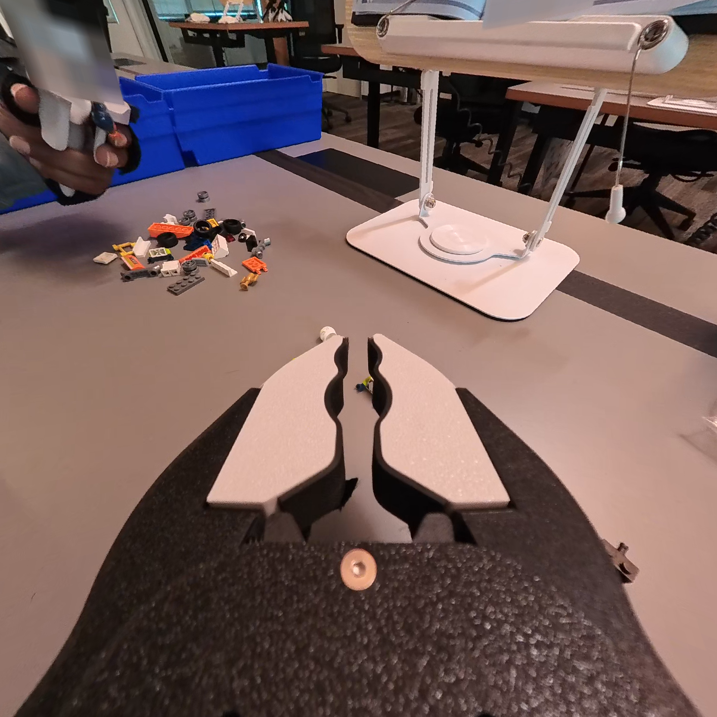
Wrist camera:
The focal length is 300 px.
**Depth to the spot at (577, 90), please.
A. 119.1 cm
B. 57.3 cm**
A. 119.1 cm

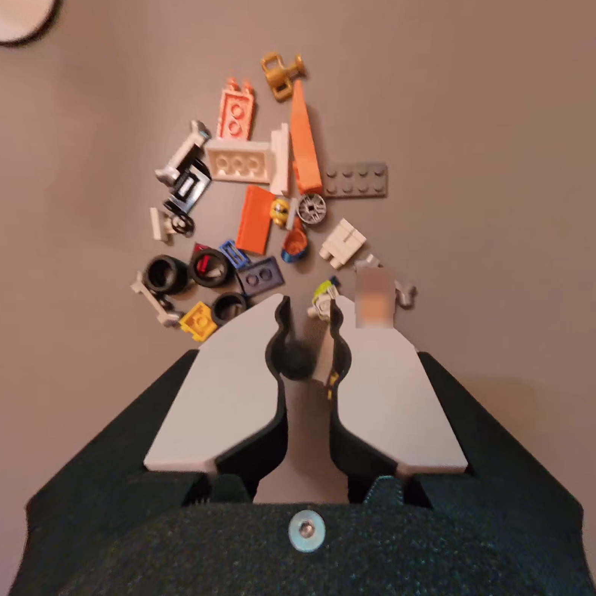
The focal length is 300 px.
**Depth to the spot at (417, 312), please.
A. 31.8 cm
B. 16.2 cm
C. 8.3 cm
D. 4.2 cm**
B. 16.2 cm

